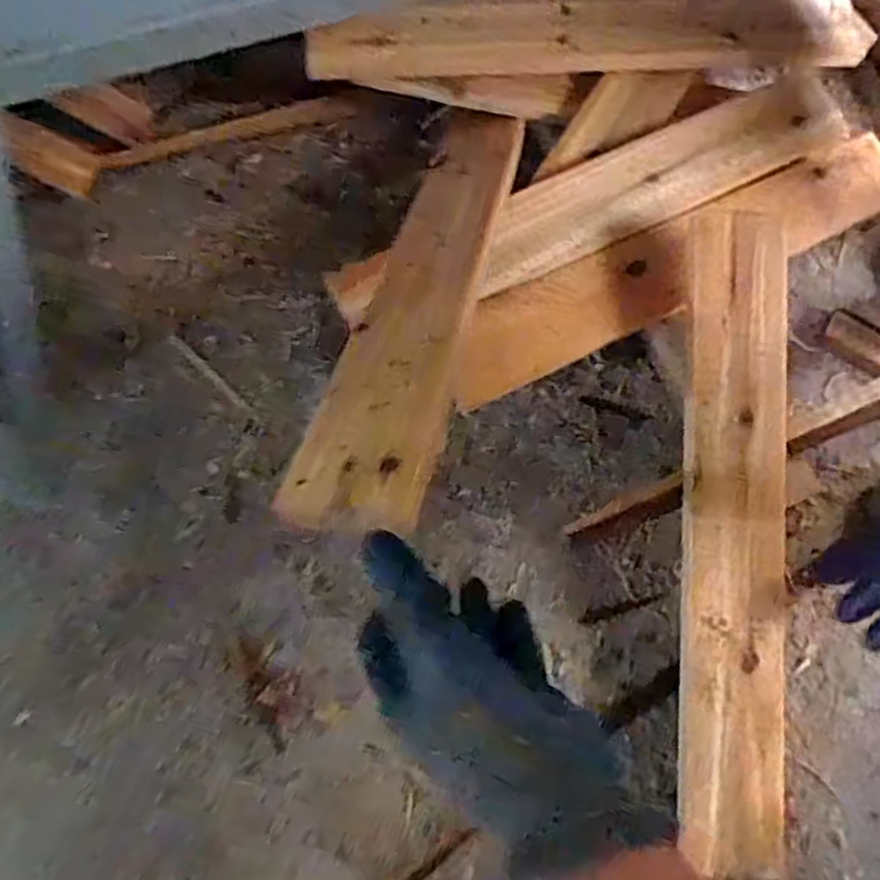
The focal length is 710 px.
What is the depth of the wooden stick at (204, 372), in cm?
63.4
